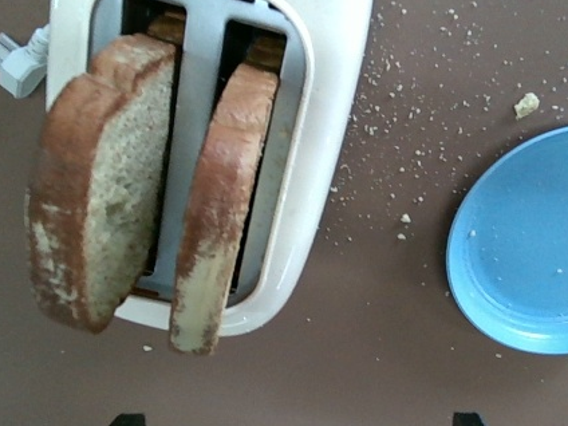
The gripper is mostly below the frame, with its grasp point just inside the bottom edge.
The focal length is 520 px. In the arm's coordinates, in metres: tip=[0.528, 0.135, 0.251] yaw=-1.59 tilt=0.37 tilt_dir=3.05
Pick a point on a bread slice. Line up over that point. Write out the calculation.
Bread slice: pixel (93, 194)
Spot straight below the gripper: (327, 161)
Offset right in the picture ≈ -0.066 m
Offset up in the picture ≈ 0.066 m (measured in the arm's xy plane; from this camera angle, the point appears below the landing spot)
Picture right, in the arm's axes = (cos(yaw), sin(yaw)) = (cos(-1.59), sin(-1.59)) = (-0.019, -1.000)
Picture up, in the arm's axes = (-sin(yaw), cos(yaw)) = (1.000, -0.019)
Move = offset right × picture right + offset up × picture up = -0.066 × (-0.019, -1.000) + 0.066 × (1.000, -0.019) = (0.067, 0.065) m
Target = tip + move = (0.528, 0.135) + (0.067, 0.065) = (0.595, 0.200) m
Length of the move = √(0.067² + 0.065²) = 0.093 m
Lined up to begin with (within 0.02 m)? 0.093 ≥ 0.02, so no
